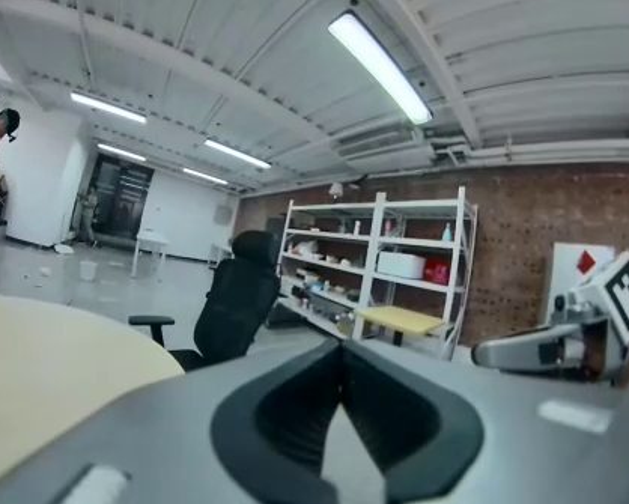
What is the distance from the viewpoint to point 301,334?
2.849 metres

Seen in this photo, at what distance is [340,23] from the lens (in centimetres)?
91.5

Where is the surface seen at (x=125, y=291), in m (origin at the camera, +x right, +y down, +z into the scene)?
(-2.703, 0.609, 2.770)

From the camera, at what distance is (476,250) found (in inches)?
85.08

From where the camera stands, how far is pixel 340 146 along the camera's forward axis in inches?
116.00

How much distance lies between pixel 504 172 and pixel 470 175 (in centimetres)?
41.1

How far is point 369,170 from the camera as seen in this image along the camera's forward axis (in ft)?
10.803

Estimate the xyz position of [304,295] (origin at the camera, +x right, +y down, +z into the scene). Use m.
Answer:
(-0.167, 0.731, 3.773)

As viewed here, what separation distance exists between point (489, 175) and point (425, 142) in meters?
0.864

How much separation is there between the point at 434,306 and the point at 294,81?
9.694 feet

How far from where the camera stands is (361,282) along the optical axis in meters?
3.217

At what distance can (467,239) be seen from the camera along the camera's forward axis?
2188 millimetres

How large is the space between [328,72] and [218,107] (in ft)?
5.673

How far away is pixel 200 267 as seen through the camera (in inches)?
229.40

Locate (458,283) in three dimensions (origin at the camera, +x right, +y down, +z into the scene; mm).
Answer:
(1468, 351, 2072)

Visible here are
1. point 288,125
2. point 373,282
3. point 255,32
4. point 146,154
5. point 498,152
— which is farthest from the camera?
point 146,154

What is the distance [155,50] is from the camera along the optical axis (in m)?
1.448

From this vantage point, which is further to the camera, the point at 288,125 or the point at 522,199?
the point at 288,125

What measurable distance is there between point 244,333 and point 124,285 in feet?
10.853

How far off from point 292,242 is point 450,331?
2965 mm

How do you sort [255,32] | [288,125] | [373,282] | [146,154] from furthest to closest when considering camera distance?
[146,154] → [373,282] → [288,125] → [255,32]

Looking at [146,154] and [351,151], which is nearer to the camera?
[351,151]

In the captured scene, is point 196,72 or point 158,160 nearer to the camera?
point 196,72
